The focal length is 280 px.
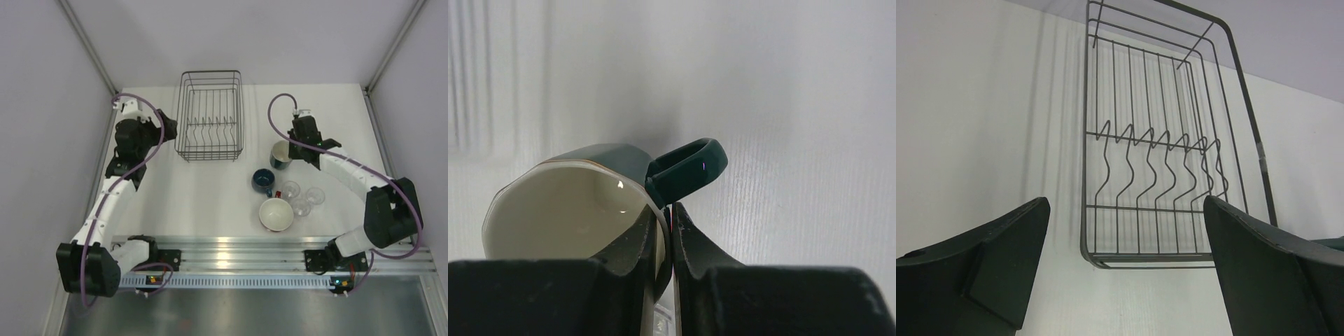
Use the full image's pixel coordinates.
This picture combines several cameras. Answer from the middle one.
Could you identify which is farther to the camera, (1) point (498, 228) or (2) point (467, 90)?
(2) point (467, 90)

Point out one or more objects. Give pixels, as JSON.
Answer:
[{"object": "teal mug", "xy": [575, 203]}]

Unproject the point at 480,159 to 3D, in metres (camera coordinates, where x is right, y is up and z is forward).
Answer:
(-0.173, 0.009, 0.245)

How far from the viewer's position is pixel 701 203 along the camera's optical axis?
241mm

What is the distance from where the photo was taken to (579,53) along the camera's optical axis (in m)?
0.230

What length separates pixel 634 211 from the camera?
0.216 meters

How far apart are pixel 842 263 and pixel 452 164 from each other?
0.362 meters

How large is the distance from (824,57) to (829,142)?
70 mm

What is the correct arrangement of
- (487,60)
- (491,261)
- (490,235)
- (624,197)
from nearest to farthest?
(491,261) → (490,235) → (624,197) → (487,60)

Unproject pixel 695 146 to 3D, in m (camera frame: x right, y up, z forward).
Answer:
(0.011, 0.011, 0.128)

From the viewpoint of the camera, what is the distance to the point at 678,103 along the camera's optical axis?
0.759 feet

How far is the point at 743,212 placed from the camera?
24.0cm

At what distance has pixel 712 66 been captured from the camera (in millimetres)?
227

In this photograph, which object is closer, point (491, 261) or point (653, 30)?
point (491, 261)

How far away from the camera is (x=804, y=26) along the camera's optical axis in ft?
0.722

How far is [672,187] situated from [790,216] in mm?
162

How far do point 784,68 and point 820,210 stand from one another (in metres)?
0.125

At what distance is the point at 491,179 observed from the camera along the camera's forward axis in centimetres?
24.6
